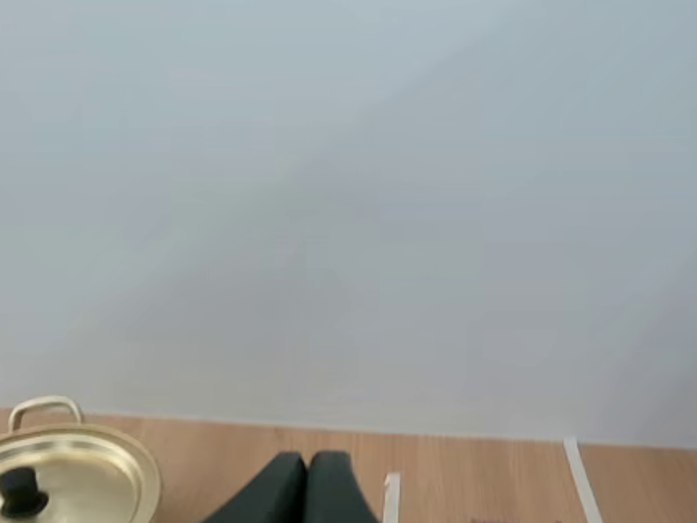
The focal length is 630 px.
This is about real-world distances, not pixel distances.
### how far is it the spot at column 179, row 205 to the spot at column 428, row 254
Approximately 0.207 m.

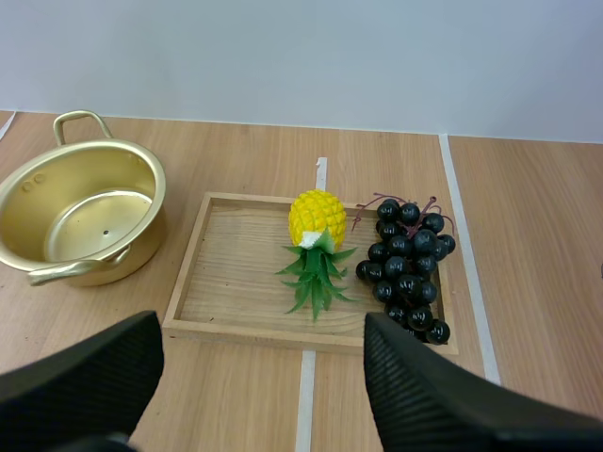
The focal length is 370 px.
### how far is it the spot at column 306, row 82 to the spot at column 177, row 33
Approximately 0.159 m.

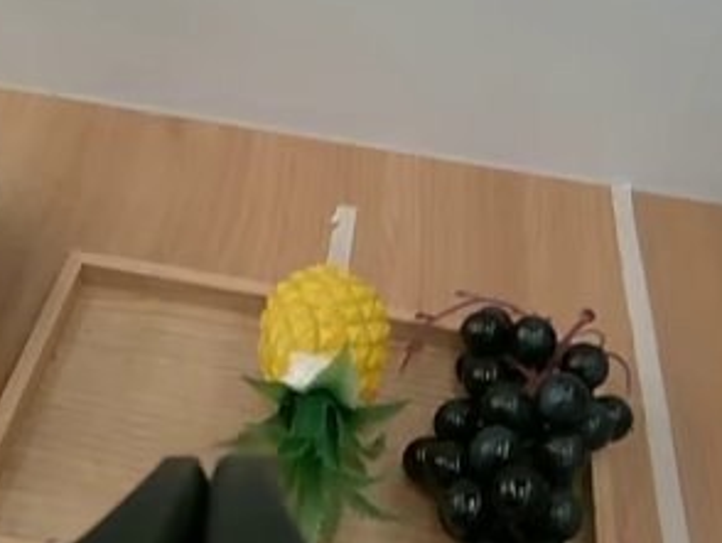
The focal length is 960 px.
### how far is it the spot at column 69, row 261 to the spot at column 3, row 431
Approximately 0.100 m.

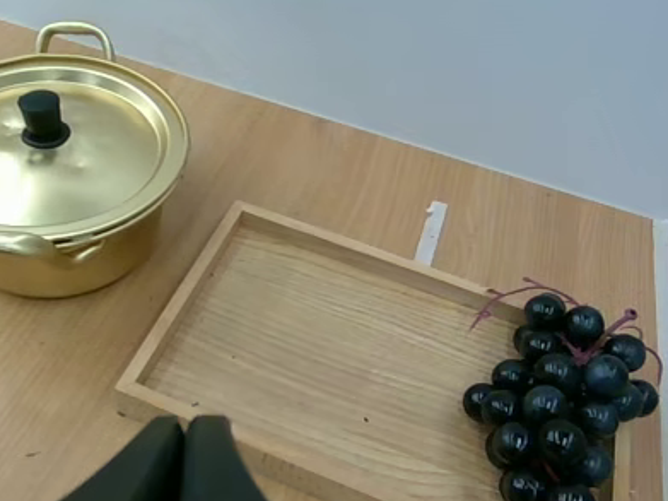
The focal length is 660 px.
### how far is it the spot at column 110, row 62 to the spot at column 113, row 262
Approximately 0.144 m.

